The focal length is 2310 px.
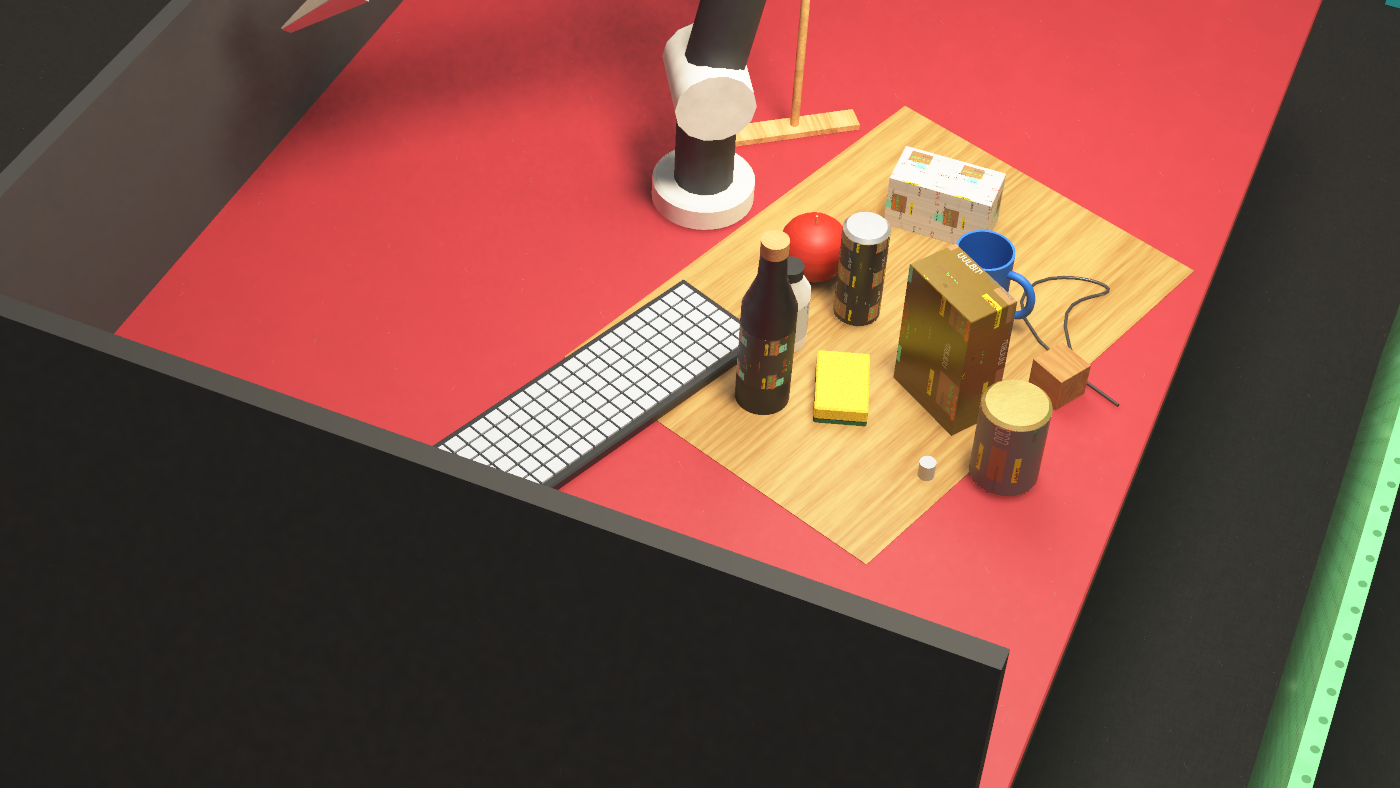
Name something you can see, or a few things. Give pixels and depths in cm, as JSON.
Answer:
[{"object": "bottle", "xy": [767, 331], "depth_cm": 242.4}, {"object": "cylinder", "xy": [926, 468], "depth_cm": 244.6}]

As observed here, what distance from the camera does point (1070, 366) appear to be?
99.38 inches

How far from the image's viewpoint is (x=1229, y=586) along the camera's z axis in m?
3.41

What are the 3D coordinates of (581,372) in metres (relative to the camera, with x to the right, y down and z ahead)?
(-0.129, -0.023, 2.527)

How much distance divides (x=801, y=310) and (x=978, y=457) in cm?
26.5

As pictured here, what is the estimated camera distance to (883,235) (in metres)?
2.53

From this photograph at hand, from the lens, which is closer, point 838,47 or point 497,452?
point 497,452

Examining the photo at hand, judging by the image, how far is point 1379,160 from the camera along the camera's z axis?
13.449ft

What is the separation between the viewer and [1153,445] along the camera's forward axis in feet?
11.81

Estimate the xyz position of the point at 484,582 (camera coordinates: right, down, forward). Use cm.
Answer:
(-16.5, 14.5, 177.5)

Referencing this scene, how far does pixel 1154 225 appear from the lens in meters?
2.76

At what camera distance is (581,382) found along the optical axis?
251.6 cm

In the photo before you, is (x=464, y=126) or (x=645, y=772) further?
(x=464, y=126)

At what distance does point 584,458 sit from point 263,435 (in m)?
0.71

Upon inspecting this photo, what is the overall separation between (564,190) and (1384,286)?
1719mm

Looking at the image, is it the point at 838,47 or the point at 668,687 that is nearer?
the point at 668,687

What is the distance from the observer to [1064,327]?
8.613ft

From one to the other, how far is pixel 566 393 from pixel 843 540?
347mm
